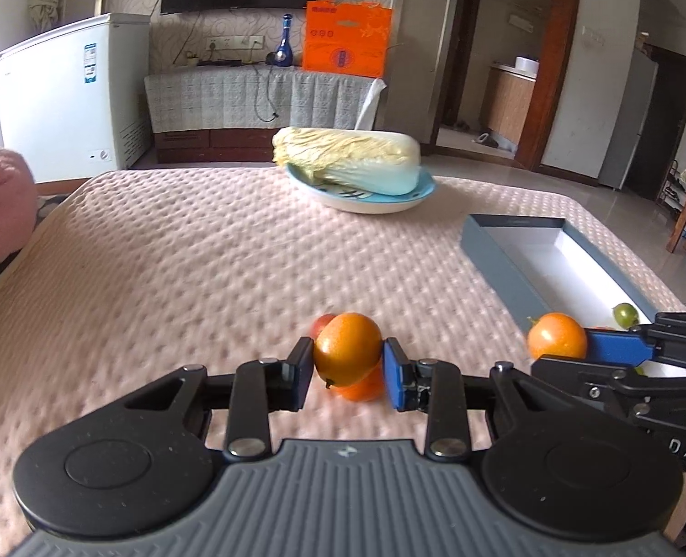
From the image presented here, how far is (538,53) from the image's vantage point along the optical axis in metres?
2.635

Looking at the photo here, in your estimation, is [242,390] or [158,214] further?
[158,214]

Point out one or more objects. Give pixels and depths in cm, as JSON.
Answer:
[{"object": "small orange tomato", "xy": [347, 354], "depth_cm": 14.3}]

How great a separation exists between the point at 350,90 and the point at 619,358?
1.666 meters

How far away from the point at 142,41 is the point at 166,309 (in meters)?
1.932

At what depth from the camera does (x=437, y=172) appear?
198.7 centimetres

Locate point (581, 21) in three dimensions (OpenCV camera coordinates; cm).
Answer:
(177.9, -189.7, 149.7)

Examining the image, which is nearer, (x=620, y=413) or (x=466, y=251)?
(x=620, y=413)

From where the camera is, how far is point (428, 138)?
6.922 ft

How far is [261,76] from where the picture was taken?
1.397 metres

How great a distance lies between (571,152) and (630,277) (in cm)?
263.6

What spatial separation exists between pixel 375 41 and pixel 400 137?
4.309 feet

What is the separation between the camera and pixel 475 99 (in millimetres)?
3032

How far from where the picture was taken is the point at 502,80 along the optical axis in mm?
2666

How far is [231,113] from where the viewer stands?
4.918ft

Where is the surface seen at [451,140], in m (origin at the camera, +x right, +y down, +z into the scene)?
(0.913, -1.155, 2.601)

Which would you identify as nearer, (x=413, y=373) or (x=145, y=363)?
(x=413, y=373)

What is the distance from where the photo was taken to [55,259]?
0.890 ft
